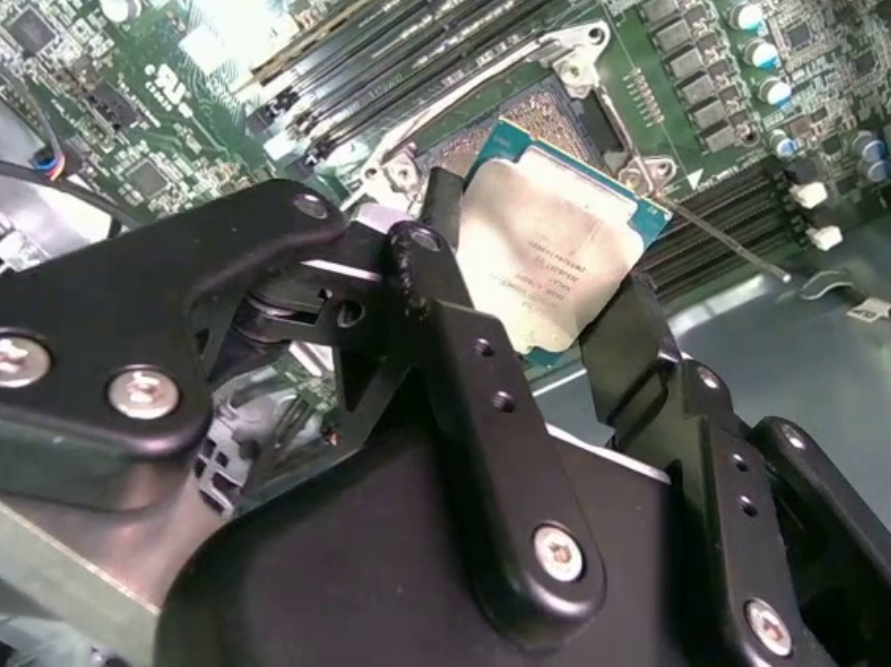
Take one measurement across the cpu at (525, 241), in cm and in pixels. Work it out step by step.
Actual size ≈ 4.2 cm
Edges: (461, 203), (613, 293)
Apparent size = √((613 - 461)² + (293 - 203)²) = 177 px
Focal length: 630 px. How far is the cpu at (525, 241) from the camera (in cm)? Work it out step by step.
Distance from the camera = focal length · actual size / apparent size = 630 · 4.2 / 177 = 14.9 cm
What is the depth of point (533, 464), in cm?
7.1
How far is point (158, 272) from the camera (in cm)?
7.5
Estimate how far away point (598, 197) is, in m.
0.138
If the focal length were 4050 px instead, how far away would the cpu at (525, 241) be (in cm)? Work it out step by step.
Distance from the camera = focal length · actual size / apparent size = 4050 · 4.2 / 177 = 96.1 cm
